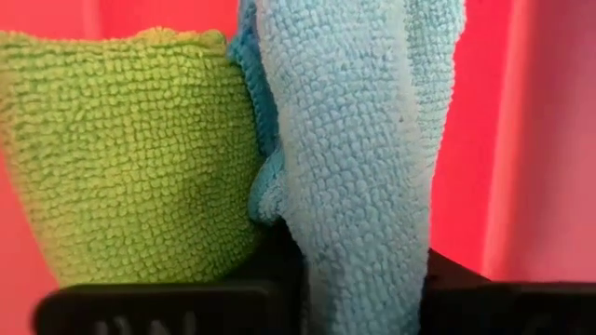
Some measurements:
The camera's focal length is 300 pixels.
tool-frame planar gripper move to the light blue towel @ (362, 167): Right by 0.3 cm and up by 3.4 cm.
tool-frame planar gripper move to the lime green towel @ (130, 167): Left by 4.9 cm and up by 3.2 cm.
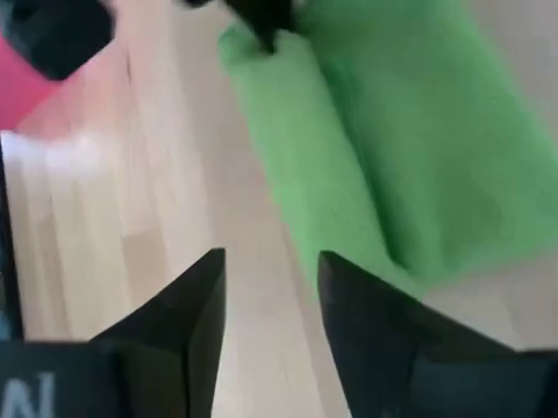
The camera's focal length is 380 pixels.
tool-frame planar gripper move to the green towel @ (422, 151): Right by 7.3 cm and up by 2.1 cm.
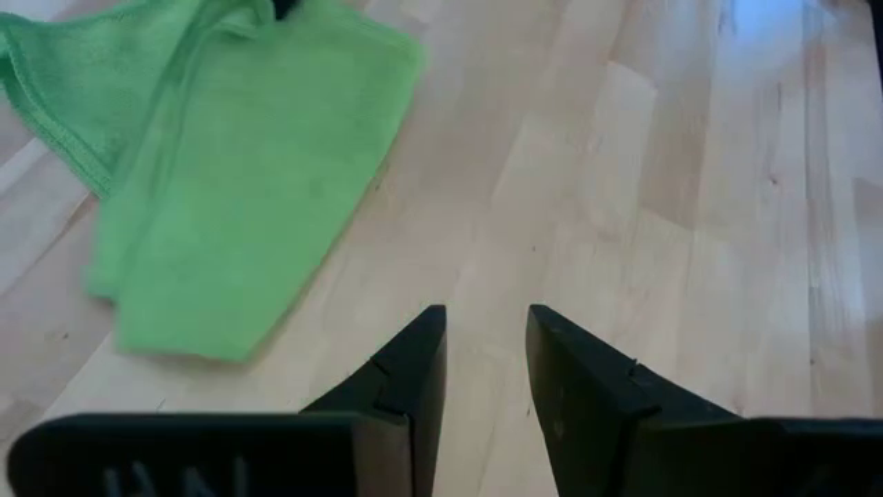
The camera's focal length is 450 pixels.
tool-frame planar gripper move to the green towel @ (207, 193): Left by 13.8 cm and up by 0.4 cm.
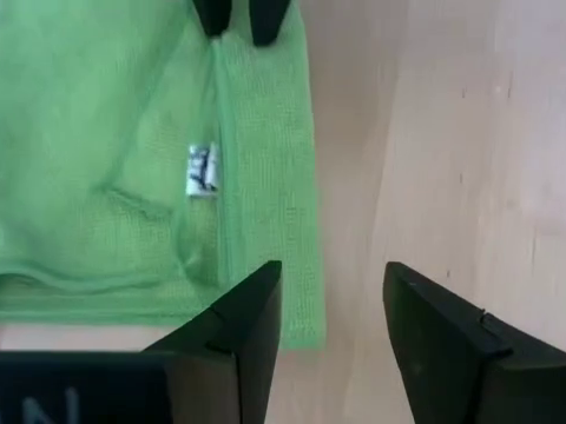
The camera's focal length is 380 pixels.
tool-frame planar gripper move to the white tag @ (199, 169): Left by 5.3 cm and up by 1.9 cm.
